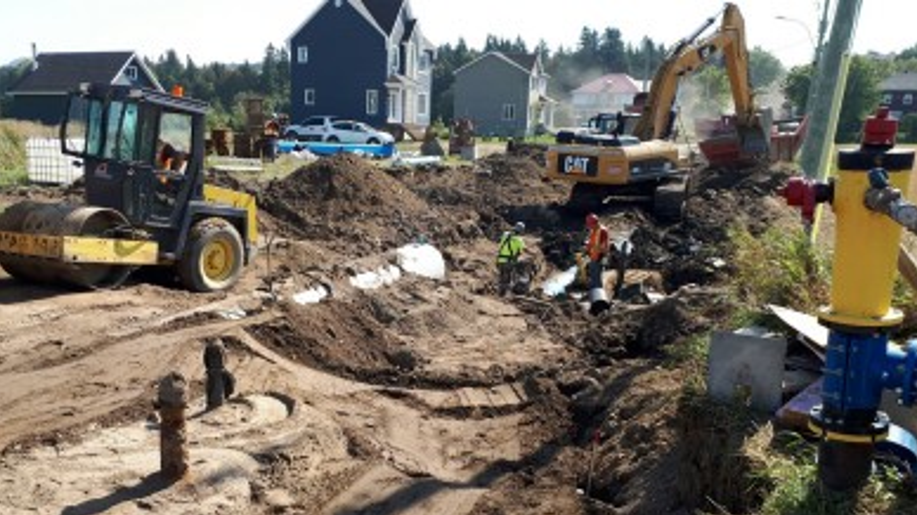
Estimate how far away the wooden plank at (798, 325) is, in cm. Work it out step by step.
Endpoints: (769, 304), (825, 348)
Real size ~ 42.8 cm
Size in the image = sqrt((825 - 769)**2 + (348 - 304)**2) = 71 px
Focal length ~ 1000 px
Distance from the camera = focal length * real size / size in the image = 1000 * 42.8 / 71 = 602.8 cm
